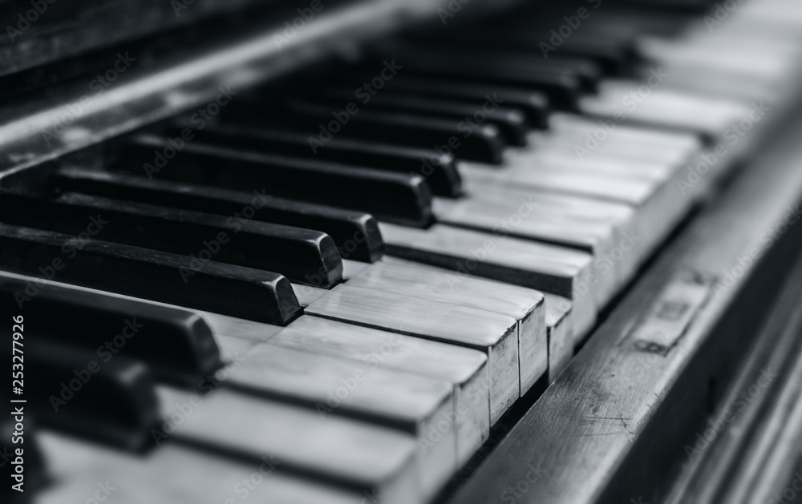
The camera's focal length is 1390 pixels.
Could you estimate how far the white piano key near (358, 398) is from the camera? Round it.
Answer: The white piano key near (358, 398) sits about 26 cm away.
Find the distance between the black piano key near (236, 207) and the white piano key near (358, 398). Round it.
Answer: The distance is about 9 cm.
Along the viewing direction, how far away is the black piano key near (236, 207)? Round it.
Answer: I'd estimate 34 cm.
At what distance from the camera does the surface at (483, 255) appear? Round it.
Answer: I'd say 33 cm.
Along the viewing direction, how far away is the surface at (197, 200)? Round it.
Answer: I'd say 34 cm.
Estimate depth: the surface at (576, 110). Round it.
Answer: Around 45 cm.
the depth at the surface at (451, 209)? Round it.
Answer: 36 cm or so.
